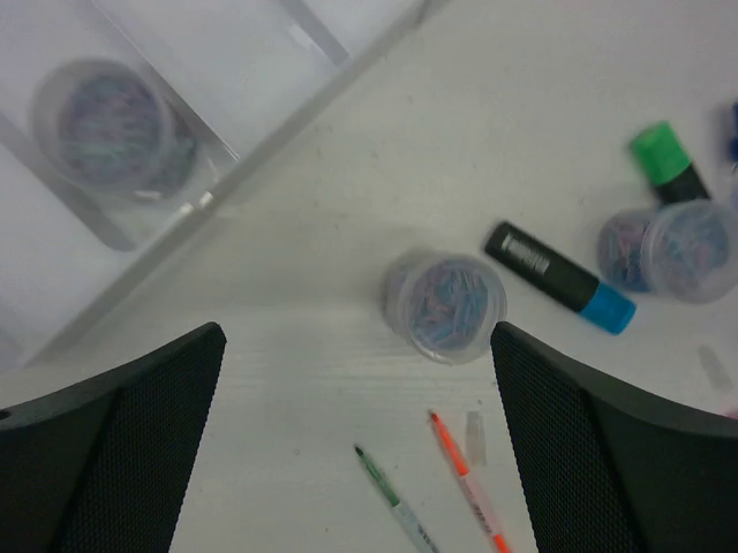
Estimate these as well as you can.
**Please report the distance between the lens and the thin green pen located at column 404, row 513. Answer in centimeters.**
29.5 cm

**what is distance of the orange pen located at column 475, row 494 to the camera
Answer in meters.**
0.300 m

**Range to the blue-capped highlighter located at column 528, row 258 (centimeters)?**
27.9 cm

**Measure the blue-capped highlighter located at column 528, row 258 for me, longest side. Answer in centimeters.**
10.7 cm

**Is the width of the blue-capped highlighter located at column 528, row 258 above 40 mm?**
No

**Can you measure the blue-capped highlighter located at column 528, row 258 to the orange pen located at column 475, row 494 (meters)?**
0.161 m

